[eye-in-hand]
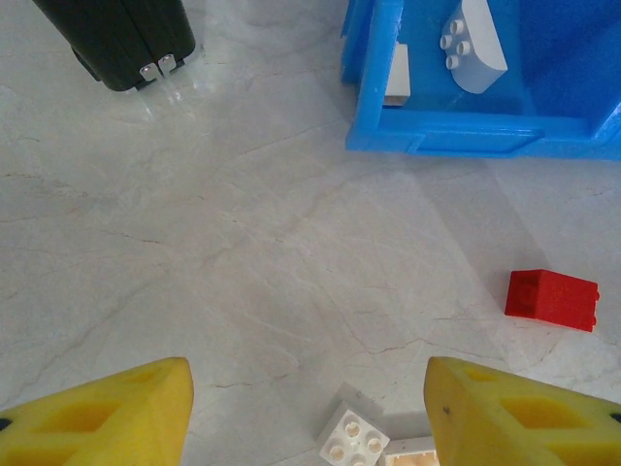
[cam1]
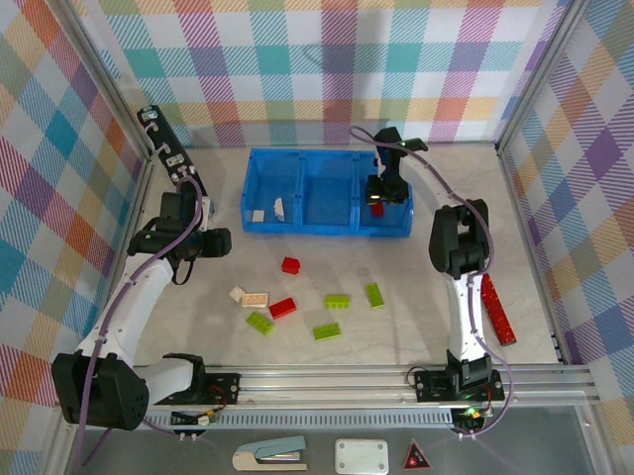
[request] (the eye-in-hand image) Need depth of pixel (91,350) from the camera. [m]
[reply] 0.239 metres
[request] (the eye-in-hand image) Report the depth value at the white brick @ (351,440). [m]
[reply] 0.224 metres
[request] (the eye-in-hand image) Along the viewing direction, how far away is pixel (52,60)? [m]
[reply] 0.263 metres
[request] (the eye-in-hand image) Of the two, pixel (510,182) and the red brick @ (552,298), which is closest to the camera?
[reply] The red brick @ (552,298)
